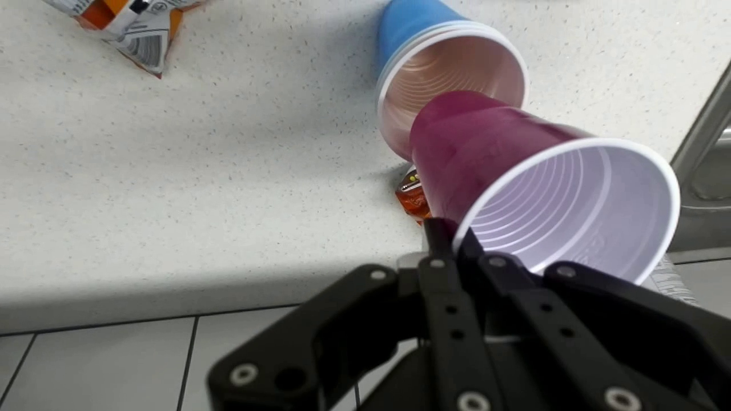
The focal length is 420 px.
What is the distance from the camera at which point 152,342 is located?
0.54m

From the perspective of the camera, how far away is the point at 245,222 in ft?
1.52

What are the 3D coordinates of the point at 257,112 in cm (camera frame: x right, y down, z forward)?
(-9.9, -8.4, 37.7)

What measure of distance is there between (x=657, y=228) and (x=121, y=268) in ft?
1.72

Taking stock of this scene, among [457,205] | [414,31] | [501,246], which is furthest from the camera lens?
[414,31]

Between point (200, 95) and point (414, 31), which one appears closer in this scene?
point (414, 31)

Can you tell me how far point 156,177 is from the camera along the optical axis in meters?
0.41

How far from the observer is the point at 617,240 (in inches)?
6.84

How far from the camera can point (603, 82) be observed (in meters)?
0.40

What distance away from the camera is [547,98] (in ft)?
1.32

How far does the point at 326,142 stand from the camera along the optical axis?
40.5 centimetres

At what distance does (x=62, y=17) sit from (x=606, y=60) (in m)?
0.45

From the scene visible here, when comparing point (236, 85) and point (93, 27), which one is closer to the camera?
point (93, 27)

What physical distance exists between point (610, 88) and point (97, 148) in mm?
483

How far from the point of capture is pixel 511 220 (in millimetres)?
212

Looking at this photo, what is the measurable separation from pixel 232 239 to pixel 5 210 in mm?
219

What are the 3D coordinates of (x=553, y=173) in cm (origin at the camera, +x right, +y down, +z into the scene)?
(8.8, -1.5, 19.9)

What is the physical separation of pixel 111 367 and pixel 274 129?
1.244ft

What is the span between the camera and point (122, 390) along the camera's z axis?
19.61 inches

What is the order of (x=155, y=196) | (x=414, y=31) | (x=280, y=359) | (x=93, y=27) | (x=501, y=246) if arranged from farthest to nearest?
(x=155, y=196) → (x=93, y=27) → (x=414, y=31) → (x=501, y=246) → (x=280, y=359)

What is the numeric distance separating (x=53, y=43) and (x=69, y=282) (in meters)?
0.30

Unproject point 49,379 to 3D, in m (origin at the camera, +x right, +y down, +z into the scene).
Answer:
(-0.386, 0.212, 0.508)

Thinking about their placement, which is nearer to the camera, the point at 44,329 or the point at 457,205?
the point at 457,205
